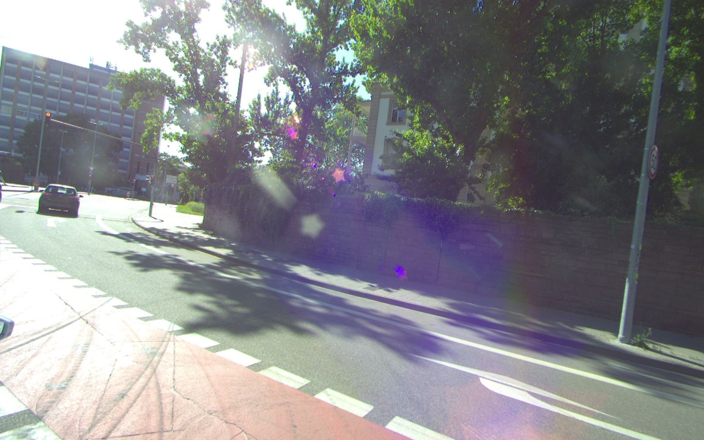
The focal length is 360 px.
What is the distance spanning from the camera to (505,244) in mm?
9988

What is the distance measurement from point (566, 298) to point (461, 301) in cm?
279

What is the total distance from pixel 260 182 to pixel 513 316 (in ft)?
46.0

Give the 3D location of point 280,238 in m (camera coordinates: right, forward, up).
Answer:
(-2.89, 14.36, -0.34)

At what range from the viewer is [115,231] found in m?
15.7

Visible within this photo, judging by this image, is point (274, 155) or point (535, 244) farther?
point (274, 155)

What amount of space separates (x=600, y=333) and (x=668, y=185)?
4.98 metres

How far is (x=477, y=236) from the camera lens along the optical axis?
34.0 ft

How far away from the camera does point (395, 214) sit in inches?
456

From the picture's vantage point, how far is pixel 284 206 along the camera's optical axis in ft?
46.3

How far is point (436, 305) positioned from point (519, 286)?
307 cm

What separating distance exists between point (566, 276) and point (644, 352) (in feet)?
10.1

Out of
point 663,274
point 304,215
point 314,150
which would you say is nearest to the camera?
point 663,274

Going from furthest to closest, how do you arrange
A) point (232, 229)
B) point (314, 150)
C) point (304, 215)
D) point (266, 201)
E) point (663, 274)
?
point (314, 150) → point (232, 229) → point (266, 201) → point (304, 215) → point (663, 274)

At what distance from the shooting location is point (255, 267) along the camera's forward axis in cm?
1111

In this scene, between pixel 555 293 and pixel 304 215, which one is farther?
pixel 304 215

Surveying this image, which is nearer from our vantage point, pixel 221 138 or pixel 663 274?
pixel 663 274

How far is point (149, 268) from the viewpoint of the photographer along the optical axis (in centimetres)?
845

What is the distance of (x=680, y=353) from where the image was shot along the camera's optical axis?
6.56 metres

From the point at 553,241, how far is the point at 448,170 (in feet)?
16.2

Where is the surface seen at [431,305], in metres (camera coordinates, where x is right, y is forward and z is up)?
(1.78, 8.26, -1.65)

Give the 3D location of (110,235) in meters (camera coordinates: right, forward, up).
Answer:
(-9.31, 13.89, -0.22)

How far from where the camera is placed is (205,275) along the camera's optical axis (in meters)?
8.66
